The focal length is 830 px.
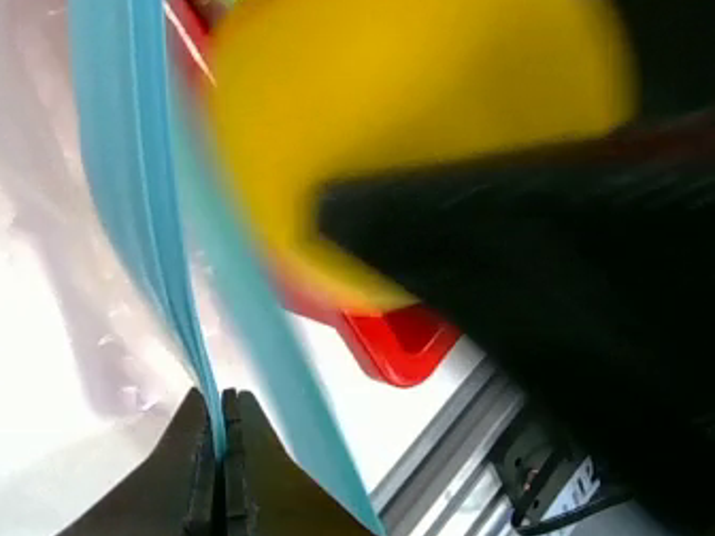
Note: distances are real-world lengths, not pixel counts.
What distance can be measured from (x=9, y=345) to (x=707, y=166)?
0.796 ft

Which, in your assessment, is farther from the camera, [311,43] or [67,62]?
[67,62]

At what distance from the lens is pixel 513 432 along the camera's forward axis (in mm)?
505

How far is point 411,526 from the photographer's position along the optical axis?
458 millimetres

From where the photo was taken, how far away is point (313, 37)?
15.0 centimetres

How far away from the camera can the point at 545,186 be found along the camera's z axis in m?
0.124

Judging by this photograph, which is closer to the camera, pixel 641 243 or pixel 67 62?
pixel 641 243

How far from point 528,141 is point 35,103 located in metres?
0.194

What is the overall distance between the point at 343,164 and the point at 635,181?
0.050 metres

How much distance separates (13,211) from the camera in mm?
278

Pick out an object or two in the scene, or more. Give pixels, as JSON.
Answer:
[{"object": "light-blue zipper", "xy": [118, 103]}]

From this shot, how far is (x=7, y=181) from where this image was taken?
10.82 inches

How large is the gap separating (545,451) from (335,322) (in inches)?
10.50

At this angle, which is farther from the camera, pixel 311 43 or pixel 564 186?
pixel 311 43

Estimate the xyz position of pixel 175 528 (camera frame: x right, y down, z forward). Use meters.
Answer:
(-0.018, 0.026, 0.080)

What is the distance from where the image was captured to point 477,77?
5.87 inches

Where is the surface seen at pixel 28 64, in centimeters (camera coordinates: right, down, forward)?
(-11.3, -7.0, 27.5)

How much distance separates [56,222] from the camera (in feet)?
0.950
